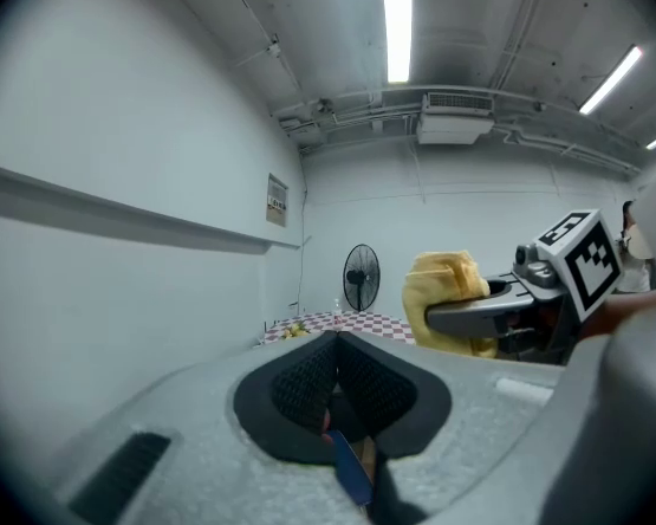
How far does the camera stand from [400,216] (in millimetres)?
2342

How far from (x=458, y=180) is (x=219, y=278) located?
10.554 ft

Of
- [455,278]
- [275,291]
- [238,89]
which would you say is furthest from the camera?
[275,291]

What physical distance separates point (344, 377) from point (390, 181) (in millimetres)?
2760

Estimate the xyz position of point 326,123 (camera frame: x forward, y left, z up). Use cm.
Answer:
(207.2, 3.5, 194.6)

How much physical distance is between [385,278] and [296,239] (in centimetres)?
138.1

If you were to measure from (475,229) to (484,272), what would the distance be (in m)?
0.611

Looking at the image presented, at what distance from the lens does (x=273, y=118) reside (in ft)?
5.905

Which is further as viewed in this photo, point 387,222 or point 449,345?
point 387,222

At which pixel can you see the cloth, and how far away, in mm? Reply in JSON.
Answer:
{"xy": [448, 296], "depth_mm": 154}

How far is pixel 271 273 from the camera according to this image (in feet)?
6.789

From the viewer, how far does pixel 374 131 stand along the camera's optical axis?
2309mm

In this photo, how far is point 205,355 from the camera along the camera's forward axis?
1203 mm

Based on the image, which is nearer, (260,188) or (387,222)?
(260,188)

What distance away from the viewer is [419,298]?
0.563 feet

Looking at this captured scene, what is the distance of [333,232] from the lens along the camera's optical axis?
102.58 inches

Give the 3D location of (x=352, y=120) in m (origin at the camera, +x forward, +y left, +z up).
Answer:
(1.973, -0.325, 1.938)

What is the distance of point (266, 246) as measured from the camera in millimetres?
2057
